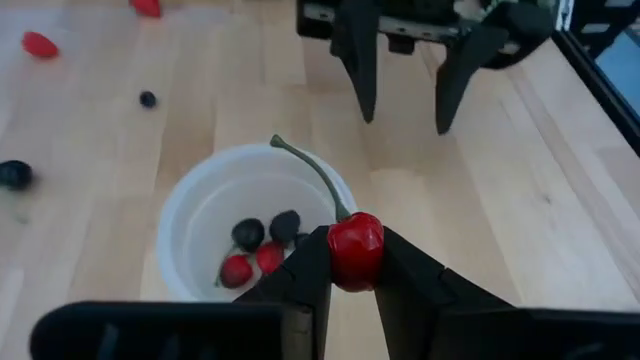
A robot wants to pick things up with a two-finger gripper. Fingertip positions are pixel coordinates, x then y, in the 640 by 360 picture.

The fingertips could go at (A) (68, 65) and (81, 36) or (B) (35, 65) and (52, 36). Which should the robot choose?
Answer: B

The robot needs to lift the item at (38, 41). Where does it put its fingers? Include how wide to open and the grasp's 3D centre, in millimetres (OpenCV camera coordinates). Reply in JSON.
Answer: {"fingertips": [[27, 68], [53, 33]], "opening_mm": 57, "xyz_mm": [-298, -141, 340]}

